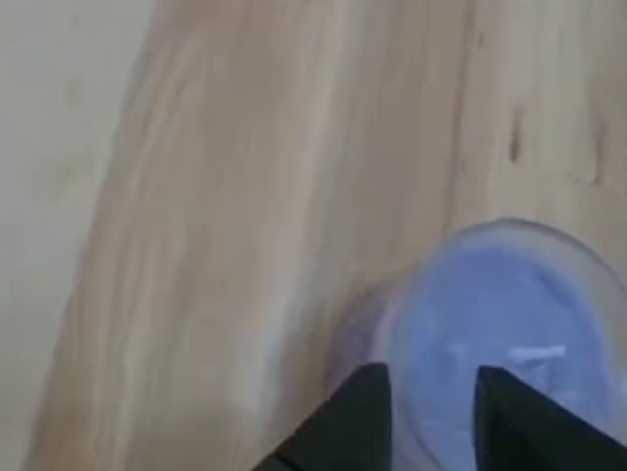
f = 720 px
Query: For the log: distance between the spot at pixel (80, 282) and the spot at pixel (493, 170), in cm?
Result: Just about 9.9 cm.
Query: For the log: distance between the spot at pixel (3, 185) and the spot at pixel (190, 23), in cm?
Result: Just about 5.4 cm.
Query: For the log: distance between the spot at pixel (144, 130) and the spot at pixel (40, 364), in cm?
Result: Just about 5.2 cm.
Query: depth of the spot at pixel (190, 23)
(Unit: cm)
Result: The depth is 16.5 cm.
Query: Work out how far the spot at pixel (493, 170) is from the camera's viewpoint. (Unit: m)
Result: Around 0.176 m.
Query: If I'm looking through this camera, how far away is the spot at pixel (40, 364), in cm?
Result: 13.6 cm from the camera.
